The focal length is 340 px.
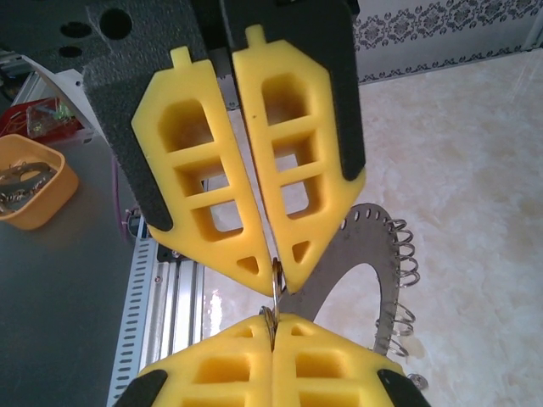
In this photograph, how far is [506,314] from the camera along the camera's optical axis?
0.417m

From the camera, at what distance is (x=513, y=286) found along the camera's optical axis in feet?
1.423

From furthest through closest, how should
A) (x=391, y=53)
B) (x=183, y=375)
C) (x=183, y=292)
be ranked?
1. (x=391, y=53)
2. (x=183, y=292)
3. (x=183, y=375)

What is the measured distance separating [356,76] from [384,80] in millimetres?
710

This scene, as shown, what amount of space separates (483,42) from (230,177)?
0.870 meters

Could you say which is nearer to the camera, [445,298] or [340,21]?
[340,21]

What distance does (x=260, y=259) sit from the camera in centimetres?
8.6

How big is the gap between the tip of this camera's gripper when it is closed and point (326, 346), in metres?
0.024

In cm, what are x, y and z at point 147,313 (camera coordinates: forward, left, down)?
(50.7, 19.0, 16.2)

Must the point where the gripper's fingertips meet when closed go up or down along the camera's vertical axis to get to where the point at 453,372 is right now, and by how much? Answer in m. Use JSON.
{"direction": "down", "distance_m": 0.162}

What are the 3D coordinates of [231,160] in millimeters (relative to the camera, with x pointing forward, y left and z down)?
(76, 9, -10)

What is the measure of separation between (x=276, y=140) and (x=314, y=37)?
0.023m

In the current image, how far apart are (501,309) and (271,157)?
0.474 m

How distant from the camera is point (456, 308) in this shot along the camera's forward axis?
0.432 metres

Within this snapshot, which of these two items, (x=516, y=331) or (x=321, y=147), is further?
(x=516, y=331)

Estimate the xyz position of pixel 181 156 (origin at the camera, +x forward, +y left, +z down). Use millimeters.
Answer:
(73, 20, -11)

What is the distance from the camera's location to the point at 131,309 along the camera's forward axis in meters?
0.515

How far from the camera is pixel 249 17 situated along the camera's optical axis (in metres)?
0.067

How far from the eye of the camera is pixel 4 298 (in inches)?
22.38

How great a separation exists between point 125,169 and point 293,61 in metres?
0.043

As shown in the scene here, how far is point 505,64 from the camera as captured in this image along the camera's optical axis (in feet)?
2.165

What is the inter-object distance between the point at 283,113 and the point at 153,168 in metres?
0.036

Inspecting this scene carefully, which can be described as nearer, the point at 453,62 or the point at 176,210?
the point at 176,210

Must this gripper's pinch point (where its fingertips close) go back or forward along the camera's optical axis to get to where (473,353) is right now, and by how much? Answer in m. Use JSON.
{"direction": "forward", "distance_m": 0.308}

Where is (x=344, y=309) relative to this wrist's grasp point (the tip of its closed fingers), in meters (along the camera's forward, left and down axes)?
(0.364, -0.099, 0.105)

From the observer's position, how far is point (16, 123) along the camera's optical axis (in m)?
0.836

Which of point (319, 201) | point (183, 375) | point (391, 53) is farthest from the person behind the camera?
point (391, 53)
